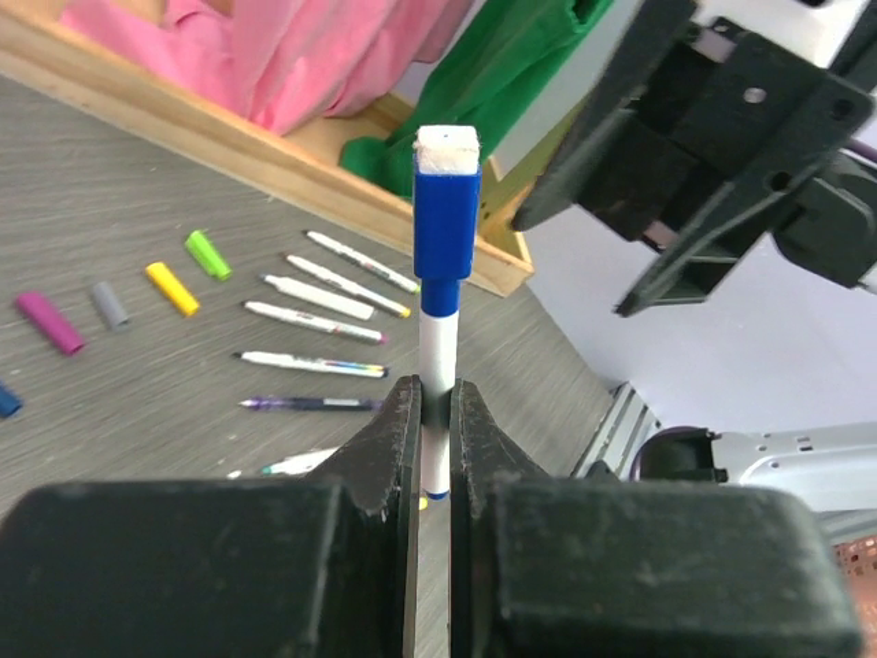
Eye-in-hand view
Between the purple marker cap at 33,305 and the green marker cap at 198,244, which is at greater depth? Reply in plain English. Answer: Comparing the purple marker cap at 33,305 with the green marker cap at 198,244, the object at greater depth is the green marker cap.
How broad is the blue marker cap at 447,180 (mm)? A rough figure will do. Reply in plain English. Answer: Edge to edge, the blue marker cap at 447,180 spans 12 mm.
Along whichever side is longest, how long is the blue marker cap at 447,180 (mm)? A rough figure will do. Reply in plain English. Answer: Along its longest axis, the blue marker cap at 447,180 measures 40 mm.
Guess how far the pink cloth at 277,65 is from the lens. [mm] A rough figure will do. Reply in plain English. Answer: The range from the camera to the pink cloth at 277,65 is 450 mm.
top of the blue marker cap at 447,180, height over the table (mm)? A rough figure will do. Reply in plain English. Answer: The top of the blue marker cap at 447,180 is 284 mm above the table.
